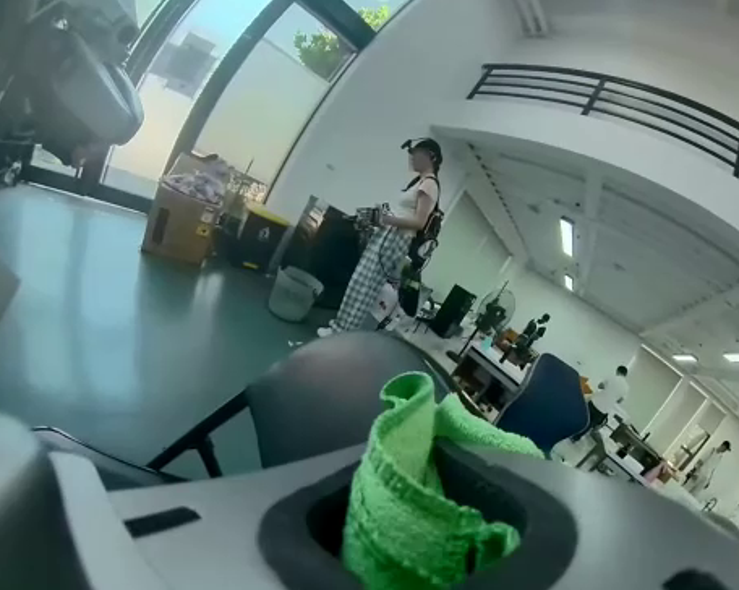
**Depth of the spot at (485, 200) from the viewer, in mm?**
Roughly 3924 mm

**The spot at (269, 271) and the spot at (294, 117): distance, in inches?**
Roughly 63.0 in

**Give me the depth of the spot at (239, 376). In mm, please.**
Roughly 1108 mm

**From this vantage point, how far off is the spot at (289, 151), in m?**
Roughly 2.443 m

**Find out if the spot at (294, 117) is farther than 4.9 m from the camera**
No

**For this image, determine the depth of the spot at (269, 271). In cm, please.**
Roughly 232.6 cm

